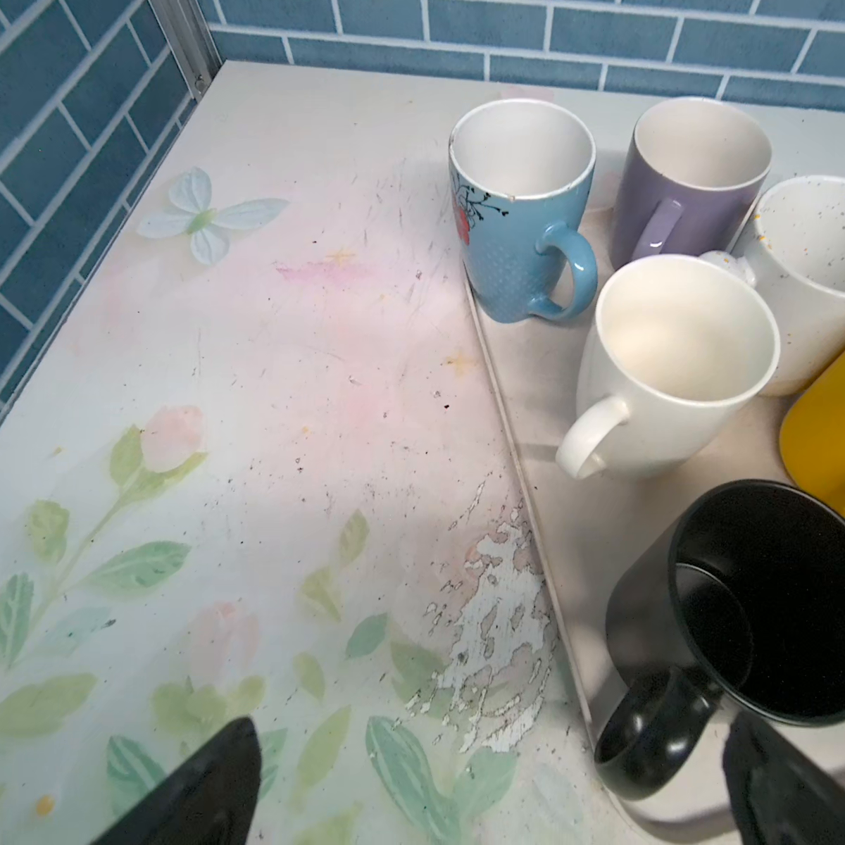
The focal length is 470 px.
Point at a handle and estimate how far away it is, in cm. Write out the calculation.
Location: (608, 415)
Opposite edges: (571, 477), (612, 395)
Apparent size = √((612 − 571)² + (477 − 395)²) = 92 px
True size ≈ 3.9 cm
Distance = focal length × true size / apparent size = 470 × 3.9 / 92 = 19.9 cm
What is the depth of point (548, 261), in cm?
28.8
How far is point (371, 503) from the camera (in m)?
0.287
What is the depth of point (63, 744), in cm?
23.3
